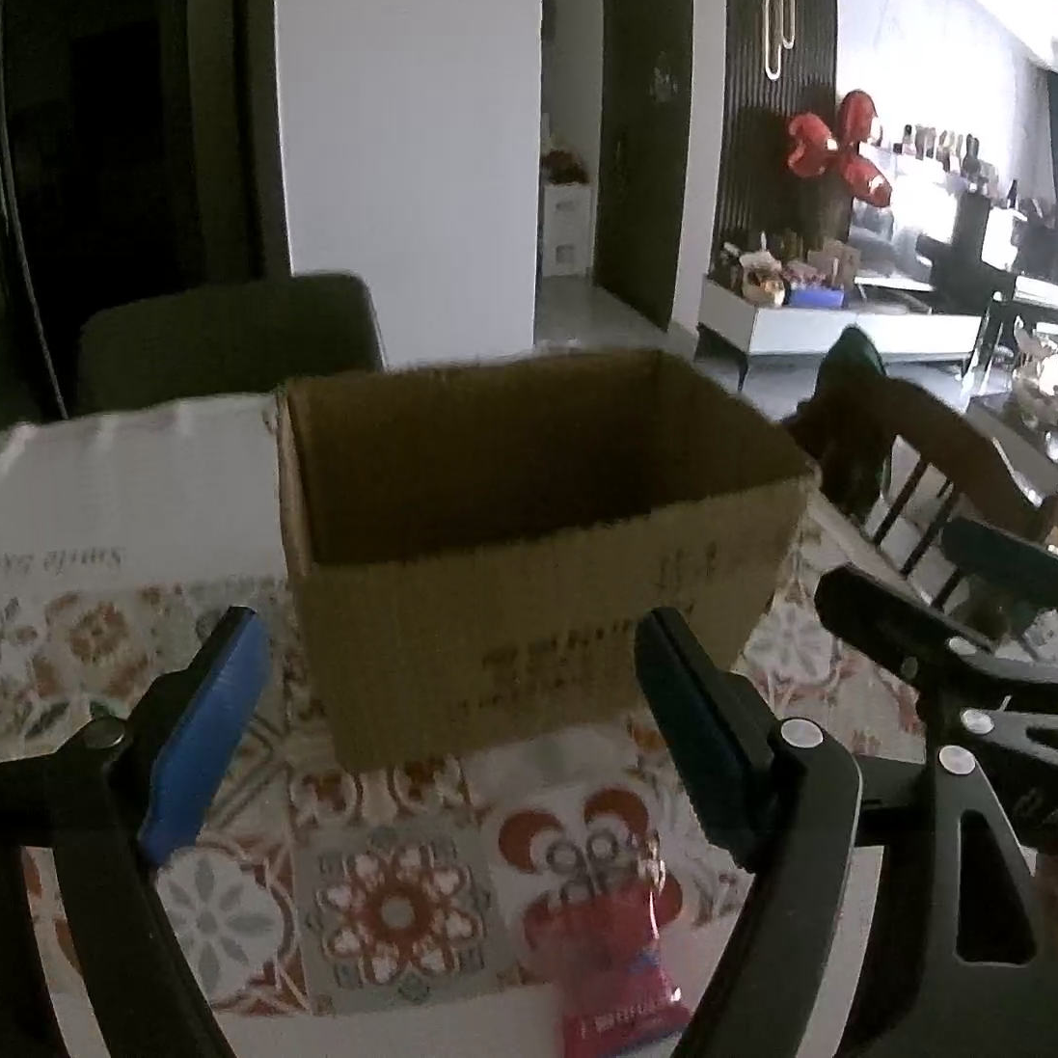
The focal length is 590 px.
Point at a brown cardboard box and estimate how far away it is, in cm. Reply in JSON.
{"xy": [482, 529], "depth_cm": 37.8}
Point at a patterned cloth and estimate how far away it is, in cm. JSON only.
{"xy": [326, 890], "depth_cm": 21.5}
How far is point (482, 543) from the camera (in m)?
0.385
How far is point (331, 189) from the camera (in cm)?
119.6
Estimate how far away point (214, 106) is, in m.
1.134
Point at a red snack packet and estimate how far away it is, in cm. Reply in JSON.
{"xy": [600, 946], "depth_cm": 17.4}
